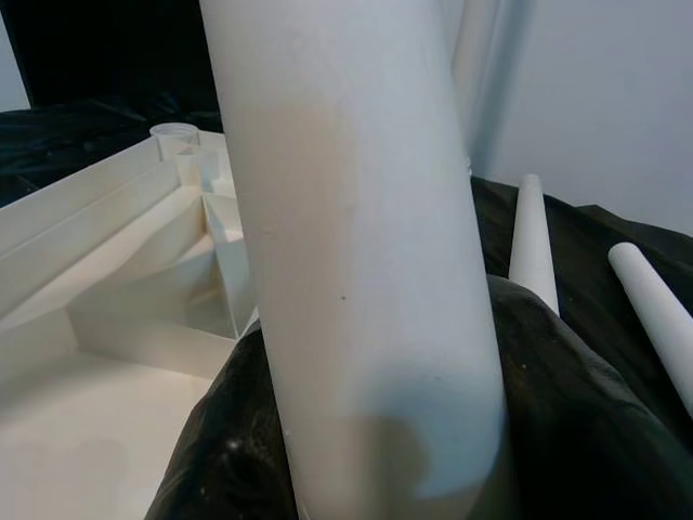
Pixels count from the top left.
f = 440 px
Q1. does the spot at x=456, y=390 exceed 2.3 centimetres in distance from the camera
1) No
2) Yes
A1. 2

Q2. Between the spot at x=244, y=425 and the spot at x=525, y=59, which is nearer the lens?
1) the spot at x=525, y=59
2) the spot at x=244, y=425
A2. 2

Q3. Work out which of the spot at x=122, y=187 and the spot at x=180, y=366 is closer to the camera.
1) the spot at x=122, y=187
2) the spot at x=180, y=366
A3. 2

Q4. Give the depth of the spot at x=167, y=361 relative to the camera.
1) 54.2 centimetres
2) 107.1 centimetres
3) 13.9 centimetres
4) 27.4 centimetres
A4. 4

Q5. How far back from the lens is the spot at x=16, y=341?
1) 26.5 centimetres
2) 12.2 centimetres
A5. 1

Q6. Report the point-to-point distance between the spot at x=456, y=390 and the spot at x=122, y=187.
1) 111.0 centimetres
2) 25.4 centimetres
3) 67.9 centimetres
4) 41.5 centimetres
A6. 4

